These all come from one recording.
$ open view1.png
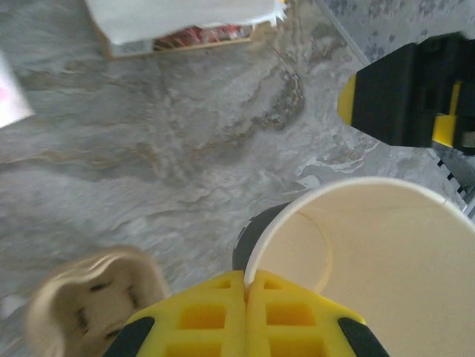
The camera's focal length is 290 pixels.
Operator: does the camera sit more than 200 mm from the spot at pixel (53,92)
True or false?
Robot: True.
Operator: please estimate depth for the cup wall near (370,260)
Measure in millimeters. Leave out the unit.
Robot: 134
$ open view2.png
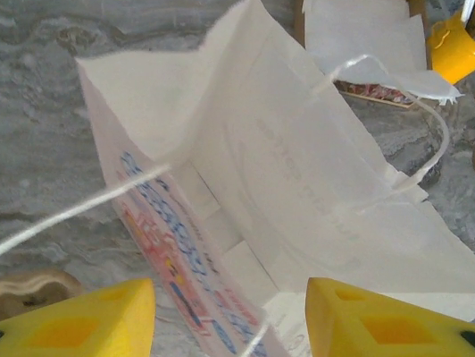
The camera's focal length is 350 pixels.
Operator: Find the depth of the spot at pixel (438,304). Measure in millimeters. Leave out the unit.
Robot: 195
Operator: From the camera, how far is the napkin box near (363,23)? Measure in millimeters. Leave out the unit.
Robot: 586
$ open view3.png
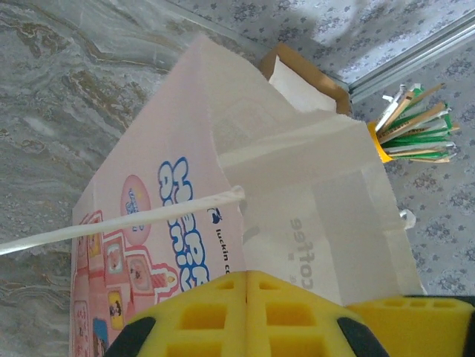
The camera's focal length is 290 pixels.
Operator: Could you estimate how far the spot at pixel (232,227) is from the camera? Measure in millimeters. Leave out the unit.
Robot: 103
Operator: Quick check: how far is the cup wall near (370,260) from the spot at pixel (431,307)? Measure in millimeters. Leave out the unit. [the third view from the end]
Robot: 30
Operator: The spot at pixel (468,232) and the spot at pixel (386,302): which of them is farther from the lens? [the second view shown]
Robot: spot at pixel (468,232)
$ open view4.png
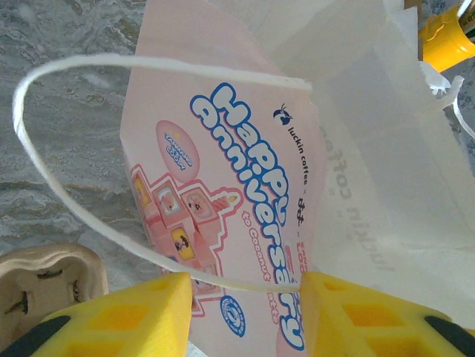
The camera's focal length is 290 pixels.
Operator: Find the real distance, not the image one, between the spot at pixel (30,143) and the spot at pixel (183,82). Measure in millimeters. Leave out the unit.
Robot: 261
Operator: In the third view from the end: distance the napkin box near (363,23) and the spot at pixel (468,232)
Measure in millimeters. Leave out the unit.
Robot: 374
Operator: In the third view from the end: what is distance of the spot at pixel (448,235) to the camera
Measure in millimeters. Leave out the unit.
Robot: 181
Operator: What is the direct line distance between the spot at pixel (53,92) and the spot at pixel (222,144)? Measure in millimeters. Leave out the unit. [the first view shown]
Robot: 208
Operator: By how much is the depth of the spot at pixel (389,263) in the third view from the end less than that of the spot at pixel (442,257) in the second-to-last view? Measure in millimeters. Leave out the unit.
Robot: 438
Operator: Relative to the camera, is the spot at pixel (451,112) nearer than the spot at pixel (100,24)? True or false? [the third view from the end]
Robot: False.
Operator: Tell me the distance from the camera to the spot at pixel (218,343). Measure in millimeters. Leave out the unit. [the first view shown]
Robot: 56
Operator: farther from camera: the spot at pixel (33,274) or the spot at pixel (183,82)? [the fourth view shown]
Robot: spot at pixel (33,274)
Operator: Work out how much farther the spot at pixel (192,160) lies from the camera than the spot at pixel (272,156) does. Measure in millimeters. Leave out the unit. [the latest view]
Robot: 49
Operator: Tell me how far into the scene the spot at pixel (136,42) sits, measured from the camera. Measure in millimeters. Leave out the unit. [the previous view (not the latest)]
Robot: 443
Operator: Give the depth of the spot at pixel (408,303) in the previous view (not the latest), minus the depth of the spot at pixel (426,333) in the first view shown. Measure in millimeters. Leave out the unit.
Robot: 49
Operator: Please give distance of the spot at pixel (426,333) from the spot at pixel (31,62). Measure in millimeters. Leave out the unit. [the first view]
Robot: 437
